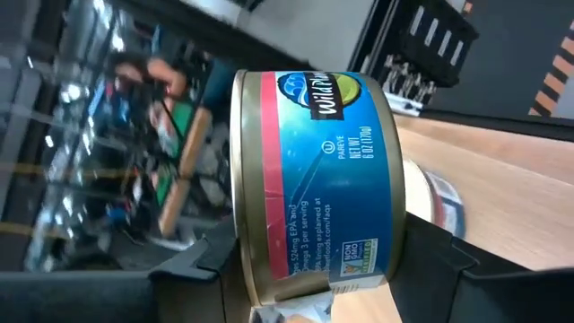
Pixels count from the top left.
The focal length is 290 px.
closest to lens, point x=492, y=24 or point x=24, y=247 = point x=492, y=24
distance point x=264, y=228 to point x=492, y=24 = 1.63 meters
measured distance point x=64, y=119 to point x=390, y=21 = 3.45 meters
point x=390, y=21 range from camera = 0.48 meters
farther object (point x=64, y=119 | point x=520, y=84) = point x=64, y=119
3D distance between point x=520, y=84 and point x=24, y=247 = 4.58 meters
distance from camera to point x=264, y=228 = 0.07 meters
